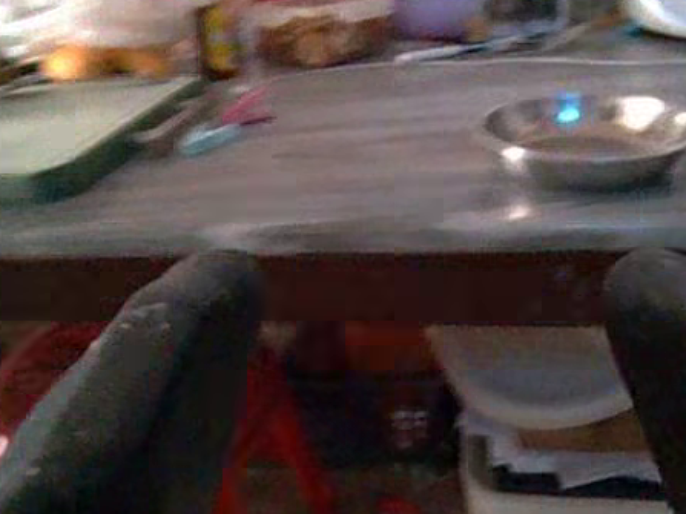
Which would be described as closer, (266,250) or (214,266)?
(214,266)

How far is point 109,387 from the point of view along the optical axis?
0.065 meters

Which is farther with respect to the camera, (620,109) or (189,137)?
(189,137)

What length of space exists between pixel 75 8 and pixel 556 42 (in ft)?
1.711

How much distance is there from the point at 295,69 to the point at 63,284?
1.321 ft

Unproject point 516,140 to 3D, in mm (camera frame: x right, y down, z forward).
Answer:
(114, -77, 402)

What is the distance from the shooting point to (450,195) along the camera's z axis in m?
0.375

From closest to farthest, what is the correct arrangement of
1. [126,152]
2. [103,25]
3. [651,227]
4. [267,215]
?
[651,227] < [267,215] < [126,152] < [103,25]

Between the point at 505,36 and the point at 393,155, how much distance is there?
15.39 inches

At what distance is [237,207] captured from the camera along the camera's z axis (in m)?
0.399

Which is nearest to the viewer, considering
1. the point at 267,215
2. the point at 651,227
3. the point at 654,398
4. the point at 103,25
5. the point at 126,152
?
the point at 654,398

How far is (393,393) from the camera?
100.2 cm

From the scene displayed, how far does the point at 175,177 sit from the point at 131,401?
414 millimetres

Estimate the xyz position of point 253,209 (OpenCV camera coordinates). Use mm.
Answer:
(-54, -29, 393)

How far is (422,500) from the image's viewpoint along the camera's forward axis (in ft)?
3.316

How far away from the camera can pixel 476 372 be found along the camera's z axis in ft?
2.762

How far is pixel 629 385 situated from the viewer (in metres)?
0.092

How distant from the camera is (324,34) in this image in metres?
0.705

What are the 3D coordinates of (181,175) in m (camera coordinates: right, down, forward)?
(-0.115, -0.059, 0.460)

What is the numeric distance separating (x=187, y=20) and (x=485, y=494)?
26.47 inches

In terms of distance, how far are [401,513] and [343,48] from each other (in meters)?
0.713

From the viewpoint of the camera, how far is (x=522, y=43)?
709 millimetres

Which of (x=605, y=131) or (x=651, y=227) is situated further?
(x=605, y=131)
